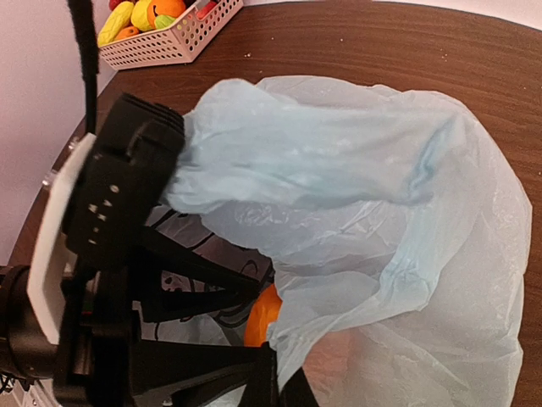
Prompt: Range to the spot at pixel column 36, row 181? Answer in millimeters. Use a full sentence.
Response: The camera sees the spot at pixel column 36, row 181 at a depth of 441 millimeters.

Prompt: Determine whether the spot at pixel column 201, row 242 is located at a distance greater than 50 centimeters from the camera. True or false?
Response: false

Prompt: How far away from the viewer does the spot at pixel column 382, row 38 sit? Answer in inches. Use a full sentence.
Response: The distance from the camera to the spot at pixel column 382, row 38 is 13.0 inches.

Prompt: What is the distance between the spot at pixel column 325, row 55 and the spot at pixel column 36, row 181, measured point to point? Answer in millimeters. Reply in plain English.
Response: Straight-line distance, the spot at pixel column 325, row 55 to the spot at pixel column 36, row 181: 578 millimeters.

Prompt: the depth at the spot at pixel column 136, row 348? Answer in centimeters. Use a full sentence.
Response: The distance between the lens and the spot at pixel column 136, row 348 is 8.7 centimeters.

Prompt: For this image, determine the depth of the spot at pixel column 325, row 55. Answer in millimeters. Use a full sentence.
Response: Looking through the camera, the spot at pixel column 325, row 55 is about 342 millimeters away.

